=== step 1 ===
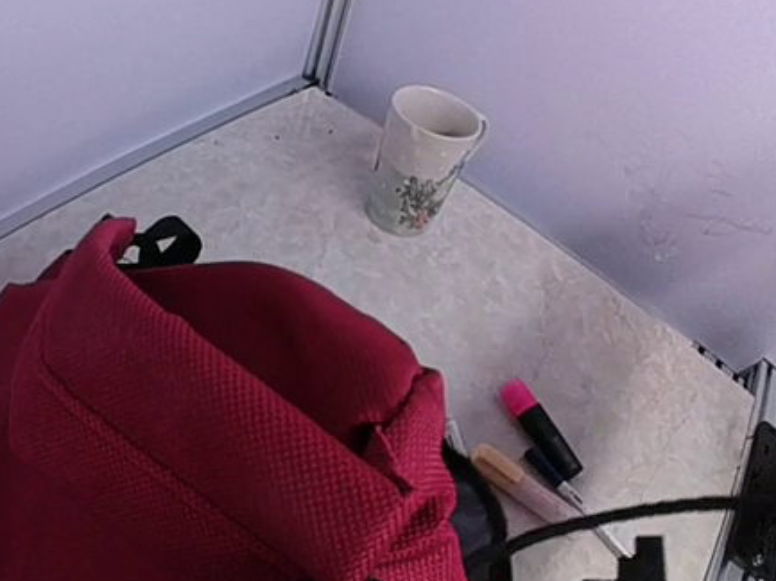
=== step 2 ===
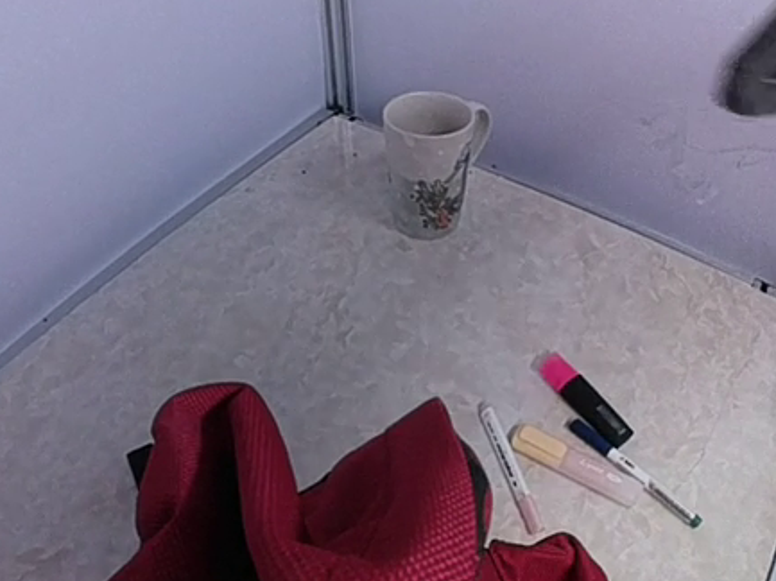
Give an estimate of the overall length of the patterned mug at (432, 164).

Approx. 15.8 cm.

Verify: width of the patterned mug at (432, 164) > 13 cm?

No.

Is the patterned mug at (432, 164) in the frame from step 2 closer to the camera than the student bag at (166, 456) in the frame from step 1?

No.

